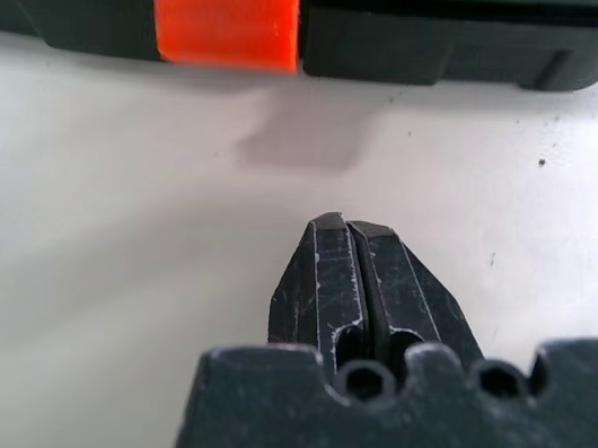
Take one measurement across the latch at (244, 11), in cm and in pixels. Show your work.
Actual size ≈ 2.8 cm
Edge pixels: (155, 11), (298, 11)
Size in pixels = 298 - 155 = 143 px
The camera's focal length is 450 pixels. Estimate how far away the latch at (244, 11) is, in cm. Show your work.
Depth = focal length * actual size / size in pixels = 450 * 2.8 / 143 = 8.8 cm
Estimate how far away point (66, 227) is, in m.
0.113
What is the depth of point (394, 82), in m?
0.126
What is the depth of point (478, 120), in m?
0.125
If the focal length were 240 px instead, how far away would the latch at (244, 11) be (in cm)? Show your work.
Depth = focal length * actual size / size in pixels = 240 * 2.8 / 143 = 4.7 cm
